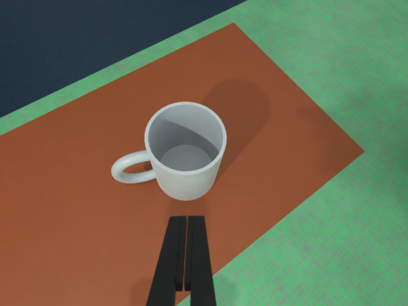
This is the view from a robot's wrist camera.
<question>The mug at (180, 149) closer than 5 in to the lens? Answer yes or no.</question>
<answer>No.</answer>
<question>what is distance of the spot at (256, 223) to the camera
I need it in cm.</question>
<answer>27.7 cm.</answer>
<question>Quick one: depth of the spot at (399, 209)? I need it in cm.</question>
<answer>29.4 cm.</answer>
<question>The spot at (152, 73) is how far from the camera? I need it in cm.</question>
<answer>34.9 cm.</answer>
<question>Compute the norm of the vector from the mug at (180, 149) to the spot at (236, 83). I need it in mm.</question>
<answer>125 mm.</answer>
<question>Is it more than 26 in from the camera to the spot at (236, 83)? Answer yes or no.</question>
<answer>No.</answer>
